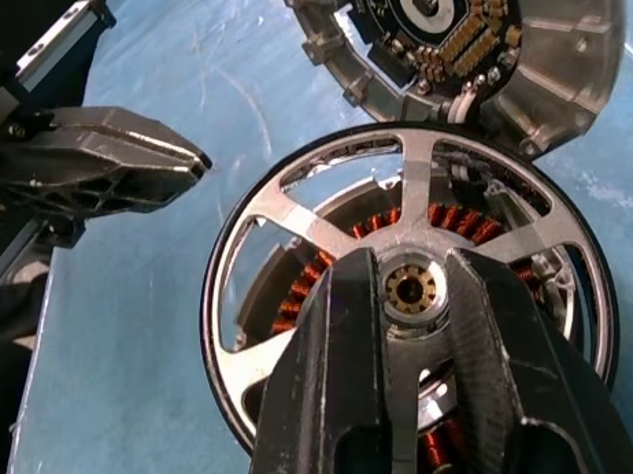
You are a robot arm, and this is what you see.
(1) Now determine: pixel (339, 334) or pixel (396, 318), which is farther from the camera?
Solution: Pixel (396, 318).
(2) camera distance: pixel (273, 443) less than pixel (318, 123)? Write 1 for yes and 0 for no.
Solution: 1
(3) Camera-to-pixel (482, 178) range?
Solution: 11.7 centimetres.
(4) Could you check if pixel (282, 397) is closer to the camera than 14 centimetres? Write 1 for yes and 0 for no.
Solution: 1
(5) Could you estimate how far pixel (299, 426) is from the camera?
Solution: 6.2 centimetres.
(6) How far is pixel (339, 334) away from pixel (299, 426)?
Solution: 1.3 centimetres.
